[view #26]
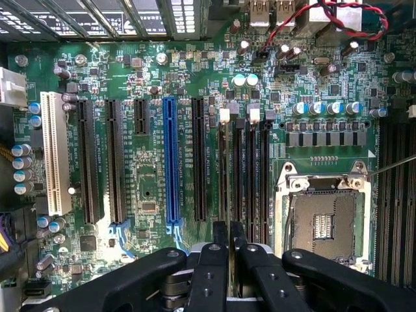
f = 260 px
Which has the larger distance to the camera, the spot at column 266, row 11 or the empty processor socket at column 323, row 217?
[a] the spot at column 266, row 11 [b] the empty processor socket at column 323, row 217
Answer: b
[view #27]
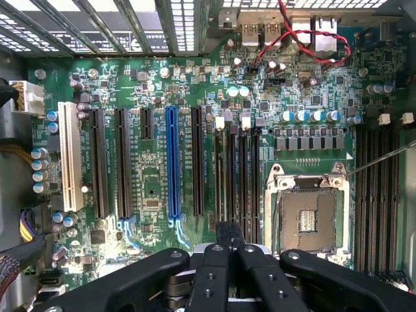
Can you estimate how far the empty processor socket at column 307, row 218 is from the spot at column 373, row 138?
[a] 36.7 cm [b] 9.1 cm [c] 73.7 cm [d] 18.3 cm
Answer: b
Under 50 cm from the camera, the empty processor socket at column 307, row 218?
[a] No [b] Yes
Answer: b
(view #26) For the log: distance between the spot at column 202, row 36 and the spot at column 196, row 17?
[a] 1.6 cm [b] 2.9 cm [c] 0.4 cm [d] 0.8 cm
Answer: b
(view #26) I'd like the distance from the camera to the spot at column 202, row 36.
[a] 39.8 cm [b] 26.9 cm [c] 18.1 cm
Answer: c
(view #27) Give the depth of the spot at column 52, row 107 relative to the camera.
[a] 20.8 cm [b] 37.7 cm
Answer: a
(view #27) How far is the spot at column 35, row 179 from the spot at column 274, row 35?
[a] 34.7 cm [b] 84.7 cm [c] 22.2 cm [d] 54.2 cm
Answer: c
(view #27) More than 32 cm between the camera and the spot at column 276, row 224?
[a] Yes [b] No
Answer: b
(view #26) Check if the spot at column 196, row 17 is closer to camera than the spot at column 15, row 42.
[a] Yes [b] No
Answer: a
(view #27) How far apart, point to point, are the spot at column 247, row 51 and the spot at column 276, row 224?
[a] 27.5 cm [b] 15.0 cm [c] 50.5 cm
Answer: b
